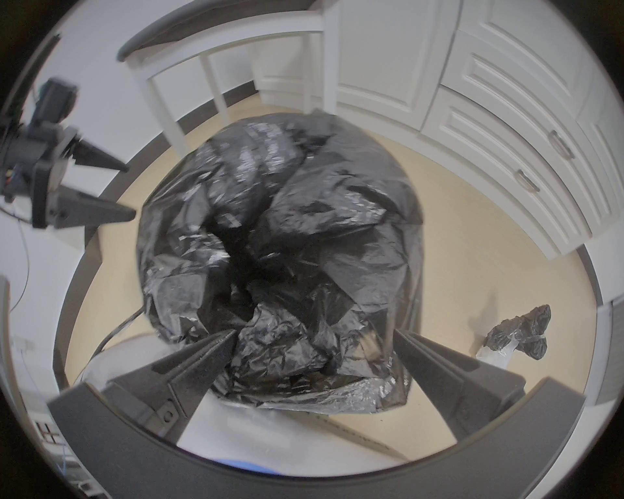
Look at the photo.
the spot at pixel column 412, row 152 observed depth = 516 mm
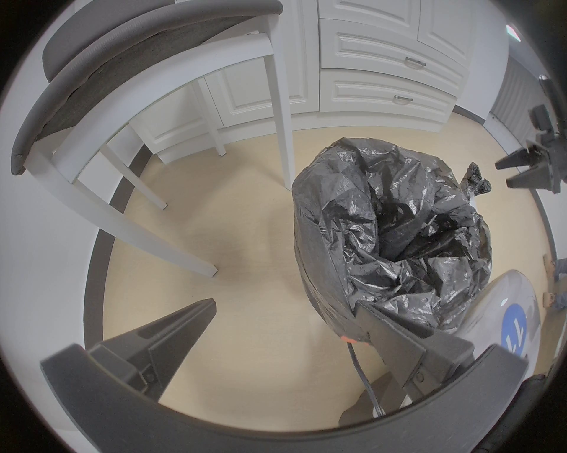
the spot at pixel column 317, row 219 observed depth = 121 mm
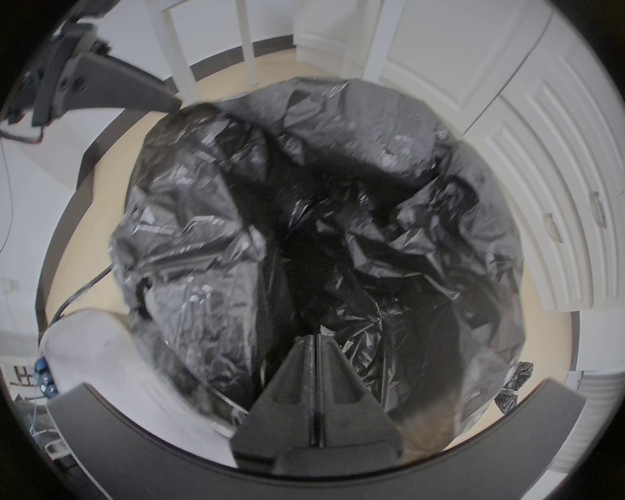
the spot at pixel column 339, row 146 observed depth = 99 mm
